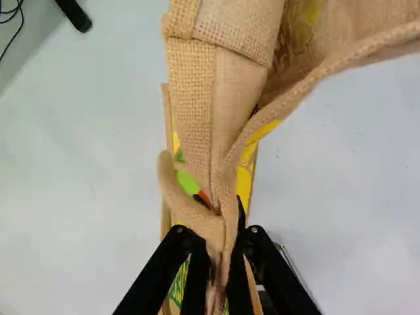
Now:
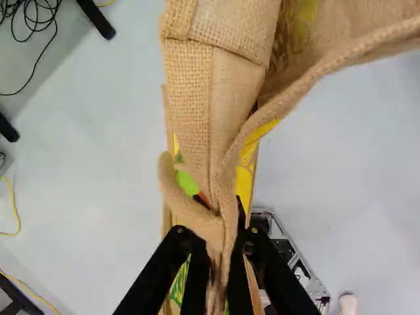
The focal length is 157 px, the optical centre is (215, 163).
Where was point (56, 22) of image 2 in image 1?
[23, 12]
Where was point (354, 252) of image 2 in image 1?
[365, 282]
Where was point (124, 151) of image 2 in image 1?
[101, 166]
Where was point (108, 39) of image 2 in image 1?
[83, 32]
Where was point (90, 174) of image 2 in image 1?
[61, 193]
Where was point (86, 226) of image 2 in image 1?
[57, 252]
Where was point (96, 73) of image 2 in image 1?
[68, 73]
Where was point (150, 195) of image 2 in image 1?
[133, 219]
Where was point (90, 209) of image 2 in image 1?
[61, 234]
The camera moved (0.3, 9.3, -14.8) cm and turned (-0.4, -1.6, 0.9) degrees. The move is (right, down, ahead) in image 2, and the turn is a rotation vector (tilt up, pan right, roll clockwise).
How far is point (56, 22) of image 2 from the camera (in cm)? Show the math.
Same point in image 1: (23, 12)
Lens distortion: too large to triangulate
Depth by eye ≈ 80.5 cm
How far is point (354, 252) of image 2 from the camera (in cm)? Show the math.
Same point in image 1: (365, 282)
Lens distortion: too large to triangulate
Depth by eye ≈ 100.2 cm
